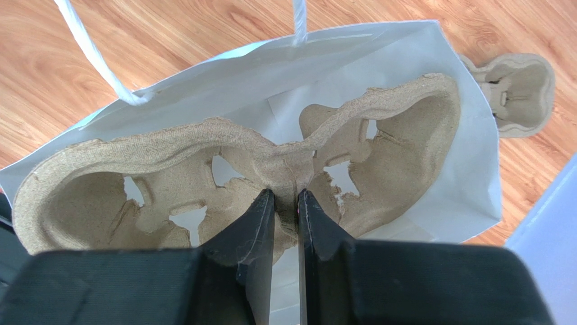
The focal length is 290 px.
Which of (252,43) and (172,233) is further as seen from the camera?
(252,43)

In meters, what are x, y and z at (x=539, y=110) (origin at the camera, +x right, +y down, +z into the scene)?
(0.336, -0.067, 0.379)

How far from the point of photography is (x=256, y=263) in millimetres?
72

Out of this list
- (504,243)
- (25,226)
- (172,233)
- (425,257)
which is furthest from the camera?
(504,243)

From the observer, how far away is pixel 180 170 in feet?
0.469

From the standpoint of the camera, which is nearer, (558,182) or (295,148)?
(295,148)

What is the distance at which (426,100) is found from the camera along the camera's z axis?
0.156 metres

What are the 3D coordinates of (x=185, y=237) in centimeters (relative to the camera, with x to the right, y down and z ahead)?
(-5.6, 4.3, 16.5)

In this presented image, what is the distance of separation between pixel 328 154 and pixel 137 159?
0.316 feet

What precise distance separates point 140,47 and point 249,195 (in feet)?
1.028

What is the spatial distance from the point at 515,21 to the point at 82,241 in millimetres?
571

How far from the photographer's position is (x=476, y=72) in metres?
0.363

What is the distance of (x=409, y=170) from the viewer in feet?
0.592

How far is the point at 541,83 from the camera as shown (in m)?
0.375

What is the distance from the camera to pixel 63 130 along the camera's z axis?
0.367 metres

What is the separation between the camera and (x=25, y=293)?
0.031 m

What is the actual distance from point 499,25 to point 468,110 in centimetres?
37.8
